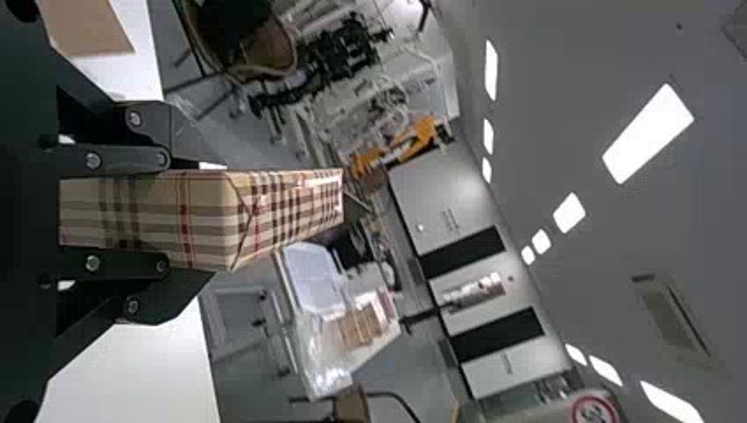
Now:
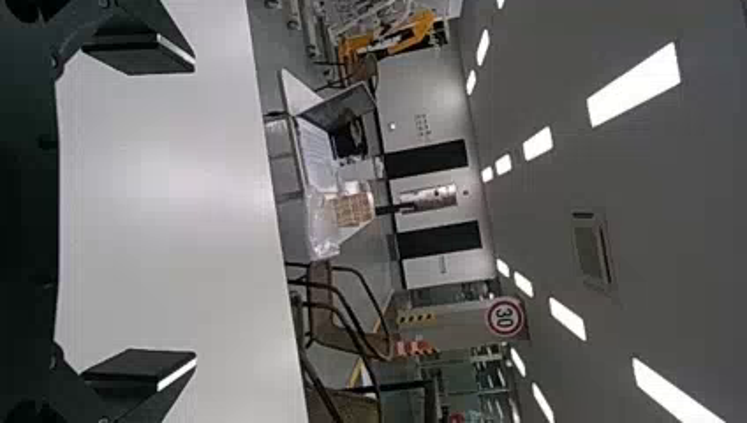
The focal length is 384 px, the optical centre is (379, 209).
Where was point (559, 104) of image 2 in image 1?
[575, 170]
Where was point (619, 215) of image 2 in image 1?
[685, 271]
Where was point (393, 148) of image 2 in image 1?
[426, 249]
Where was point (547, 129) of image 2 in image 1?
[572, 196]
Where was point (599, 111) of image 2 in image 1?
[620, 166]
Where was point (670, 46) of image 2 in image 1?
[667, 88]
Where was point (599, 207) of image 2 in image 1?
[659, 268]
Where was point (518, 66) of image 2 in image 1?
[526, 144]
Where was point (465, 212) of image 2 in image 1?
[516, 299]
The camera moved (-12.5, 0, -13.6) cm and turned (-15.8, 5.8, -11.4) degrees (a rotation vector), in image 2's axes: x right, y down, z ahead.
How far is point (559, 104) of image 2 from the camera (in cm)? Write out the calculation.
Match in image 1: (575, 170)
Lens distortion: small
Without the rotation = (575, 170) rotated by (15.8, -5.8, 11.4) degrees = (551, 100)
Shift in x = 551 - 559 = -8 px, too small to triangulate
Depth ≈ 426.4 cm
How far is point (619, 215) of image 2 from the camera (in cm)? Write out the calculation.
Match in image 1: (685, 271)
Lens distortion: small
Without the rotation = (685, 271) rotated by (15.8, -5.8, 11.4) degrees = (613, 215)
Shift in x = 613 - 619 = -6 px, too small to triangulate
Depth ≈ 335.9 cm
